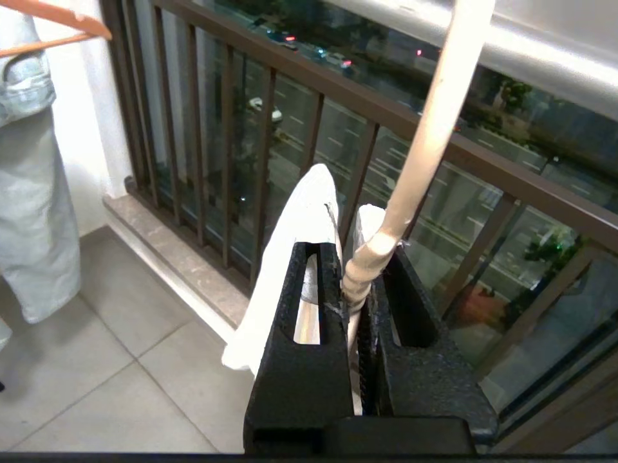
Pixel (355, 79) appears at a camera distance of 0.74 m.
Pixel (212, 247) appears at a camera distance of 1.43 m.
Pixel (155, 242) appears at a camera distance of 1.50 m.
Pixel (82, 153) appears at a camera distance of 1.45 m.
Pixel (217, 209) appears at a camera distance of 1.29 m.
